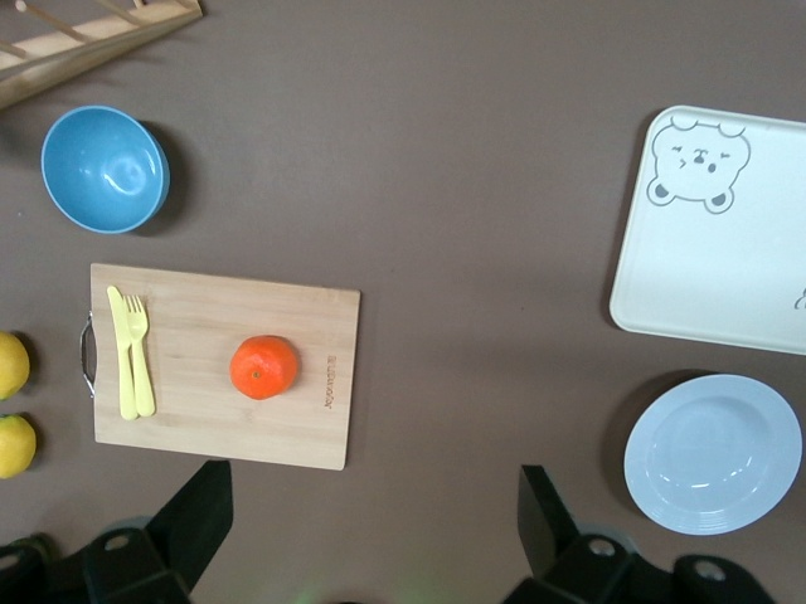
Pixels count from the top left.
How much jaw opening does the small round bright orange fruit @ (265, 365) require? Roughly is fine.
about 0.08 meters
